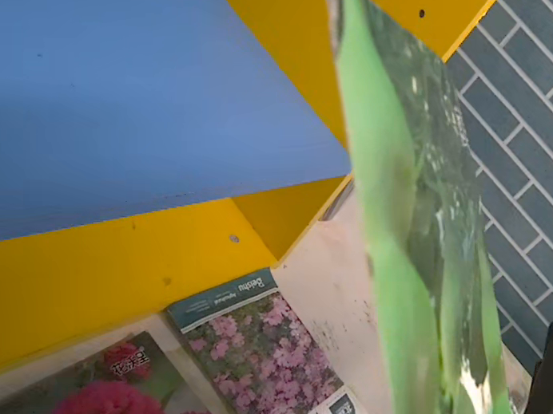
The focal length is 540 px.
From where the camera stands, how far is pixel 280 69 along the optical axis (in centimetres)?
50.9

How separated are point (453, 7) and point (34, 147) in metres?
0.289

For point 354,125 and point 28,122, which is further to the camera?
point 28,122

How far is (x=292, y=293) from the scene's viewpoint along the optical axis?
0.551m

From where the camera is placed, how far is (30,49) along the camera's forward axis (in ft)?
1.164

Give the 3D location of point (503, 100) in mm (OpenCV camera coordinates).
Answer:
(310, -137, 689)

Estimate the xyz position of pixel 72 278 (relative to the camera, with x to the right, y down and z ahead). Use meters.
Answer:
(-0.133, 0.047, 0.441)

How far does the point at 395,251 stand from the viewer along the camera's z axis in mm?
68

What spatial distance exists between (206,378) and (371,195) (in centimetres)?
40.2

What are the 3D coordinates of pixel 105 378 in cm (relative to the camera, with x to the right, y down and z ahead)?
(-10.4, 10.7, 40.9)

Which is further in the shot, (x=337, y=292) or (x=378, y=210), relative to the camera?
(x=337, y=292)

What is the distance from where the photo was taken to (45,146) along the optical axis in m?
0.312

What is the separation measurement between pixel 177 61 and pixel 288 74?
114 mm

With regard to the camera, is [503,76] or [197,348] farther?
[503,76]

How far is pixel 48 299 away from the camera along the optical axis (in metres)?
0.423

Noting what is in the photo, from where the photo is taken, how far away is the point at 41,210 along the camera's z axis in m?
0.286

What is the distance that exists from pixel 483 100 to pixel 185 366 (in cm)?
50.5

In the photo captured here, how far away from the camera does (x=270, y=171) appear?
0.401 meters

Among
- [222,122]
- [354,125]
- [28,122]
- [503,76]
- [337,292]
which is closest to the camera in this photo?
[354,125]

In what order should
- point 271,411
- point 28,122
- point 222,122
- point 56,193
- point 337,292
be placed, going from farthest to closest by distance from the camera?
point 337,292 → point 271,411 → point 222,122 → point 28,122 → point 56,193

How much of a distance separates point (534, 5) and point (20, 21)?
56.3 cm

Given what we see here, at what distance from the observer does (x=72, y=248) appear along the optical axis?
0.457 m

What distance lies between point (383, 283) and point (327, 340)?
48.2 centimetres
